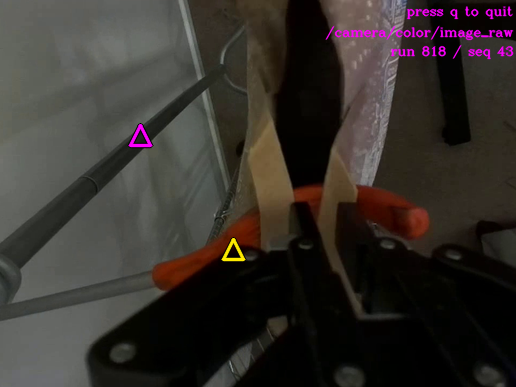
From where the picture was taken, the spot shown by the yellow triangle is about 0.123m away.
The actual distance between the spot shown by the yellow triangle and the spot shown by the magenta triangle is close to 0.540m.
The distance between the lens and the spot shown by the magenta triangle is 0.621m.
